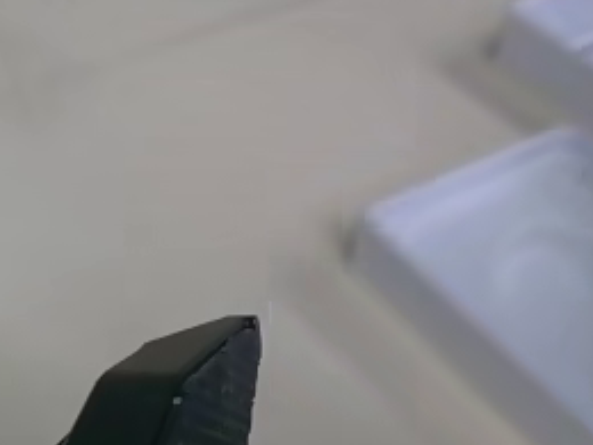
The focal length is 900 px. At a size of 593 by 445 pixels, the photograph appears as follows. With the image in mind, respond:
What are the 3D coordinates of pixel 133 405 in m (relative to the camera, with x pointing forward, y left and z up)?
(0.076, 0.013, -0.015)

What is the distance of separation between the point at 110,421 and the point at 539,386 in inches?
5.64

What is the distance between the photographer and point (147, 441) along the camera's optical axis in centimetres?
7.1

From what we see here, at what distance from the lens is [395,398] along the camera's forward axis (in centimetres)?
20.3

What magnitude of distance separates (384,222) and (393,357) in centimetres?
3.8

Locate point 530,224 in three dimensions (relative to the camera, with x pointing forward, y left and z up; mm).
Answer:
(254, -68, -1)

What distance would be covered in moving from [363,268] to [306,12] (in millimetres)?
135

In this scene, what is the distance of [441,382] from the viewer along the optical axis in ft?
0.684

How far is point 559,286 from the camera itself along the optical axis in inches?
9.28

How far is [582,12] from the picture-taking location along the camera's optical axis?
342 mm

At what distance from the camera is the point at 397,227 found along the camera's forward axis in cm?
23.9

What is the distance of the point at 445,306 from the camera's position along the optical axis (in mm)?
215

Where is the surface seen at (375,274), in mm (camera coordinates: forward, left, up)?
(230, -21, -14)

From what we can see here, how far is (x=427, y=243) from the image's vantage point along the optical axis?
0.239 metres

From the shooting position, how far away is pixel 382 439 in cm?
19.4
